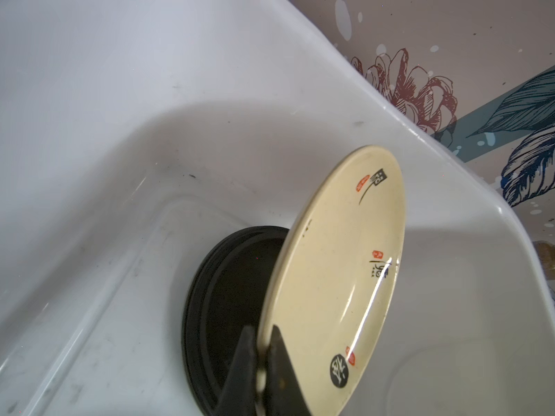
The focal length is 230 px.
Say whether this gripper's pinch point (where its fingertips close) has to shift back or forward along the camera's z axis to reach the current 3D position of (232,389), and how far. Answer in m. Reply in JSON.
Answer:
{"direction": "back", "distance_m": 0.030}

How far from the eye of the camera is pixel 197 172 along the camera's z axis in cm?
22.4

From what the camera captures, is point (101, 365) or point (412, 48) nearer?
point (101, 365)

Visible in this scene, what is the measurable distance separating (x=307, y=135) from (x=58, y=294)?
0.191 metres

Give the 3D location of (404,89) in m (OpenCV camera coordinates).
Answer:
(0.248, -0.219, 0.477)

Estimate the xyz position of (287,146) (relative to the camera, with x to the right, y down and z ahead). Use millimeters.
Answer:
(7, -47, 188)

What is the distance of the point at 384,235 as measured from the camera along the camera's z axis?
18.1 centimetres

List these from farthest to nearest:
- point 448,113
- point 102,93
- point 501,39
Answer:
1. point 448,113
2. point 501,39
3. point 102,93

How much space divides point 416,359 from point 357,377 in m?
0.073

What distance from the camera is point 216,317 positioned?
17.4cm

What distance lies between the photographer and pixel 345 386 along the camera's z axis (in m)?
0.160

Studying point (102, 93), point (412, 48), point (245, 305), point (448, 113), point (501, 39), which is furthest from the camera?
point (448, 113)

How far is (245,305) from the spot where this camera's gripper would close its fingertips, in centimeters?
10.3

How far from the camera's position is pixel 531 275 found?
7.02 inches

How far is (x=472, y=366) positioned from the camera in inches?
7.02

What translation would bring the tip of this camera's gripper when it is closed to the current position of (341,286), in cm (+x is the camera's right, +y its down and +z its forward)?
(5.1, 0.1, 6.9)

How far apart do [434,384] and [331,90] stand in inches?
8.51

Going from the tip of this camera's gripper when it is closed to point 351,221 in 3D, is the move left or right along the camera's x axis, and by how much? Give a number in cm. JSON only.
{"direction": "right", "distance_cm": 5.4}

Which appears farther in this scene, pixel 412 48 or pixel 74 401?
pixel 412 48

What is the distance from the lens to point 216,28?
0.133 meters

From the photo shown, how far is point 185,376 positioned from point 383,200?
0.591 feet

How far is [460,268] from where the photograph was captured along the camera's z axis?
209 mm

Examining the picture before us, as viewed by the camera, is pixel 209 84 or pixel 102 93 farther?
pixel 209 84

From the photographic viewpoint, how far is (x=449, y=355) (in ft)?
0.628

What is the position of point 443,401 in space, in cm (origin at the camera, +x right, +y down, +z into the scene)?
(11.9, 13.0, 18.2)

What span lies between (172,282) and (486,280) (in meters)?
0.244

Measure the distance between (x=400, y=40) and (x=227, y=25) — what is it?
1.403ft
